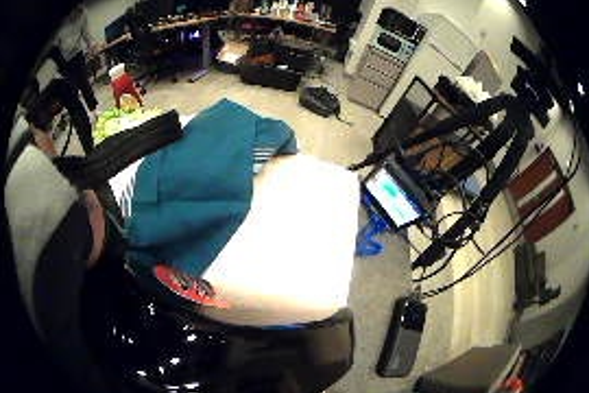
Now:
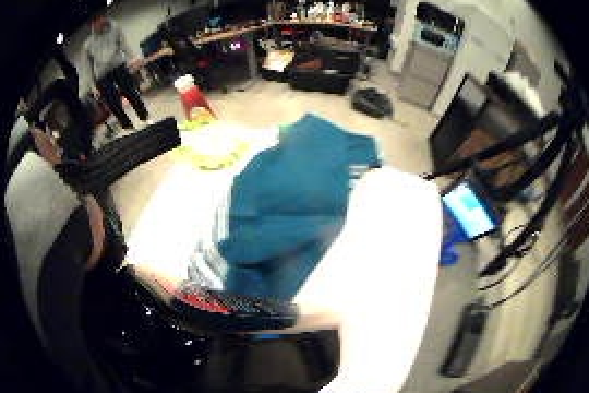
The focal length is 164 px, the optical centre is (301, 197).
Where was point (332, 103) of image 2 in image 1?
[279, 99]
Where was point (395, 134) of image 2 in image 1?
[339, 132]
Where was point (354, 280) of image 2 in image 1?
[257, 269]
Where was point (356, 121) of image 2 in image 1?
[302, 117]
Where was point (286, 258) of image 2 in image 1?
[185, 245]
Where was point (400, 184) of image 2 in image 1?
[315, 171]
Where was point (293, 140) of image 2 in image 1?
[202, 125]
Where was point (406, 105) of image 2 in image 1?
[355, 106]
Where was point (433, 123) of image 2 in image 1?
[378, 123]
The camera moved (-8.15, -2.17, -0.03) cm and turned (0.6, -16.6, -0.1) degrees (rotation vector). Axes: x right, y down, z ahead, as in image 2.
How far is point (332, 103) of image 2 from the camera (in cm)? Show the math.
Match in image 1: (279, 99)
Lens distortion: too large to triangulate
Estimated depth ≈ 144.2 cm
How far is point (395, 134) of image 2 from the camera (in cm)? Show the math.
Match in image 1: (339, 132)
Lens distortion: too large to triangulate
Estimated depth ≈ 120.7 cm
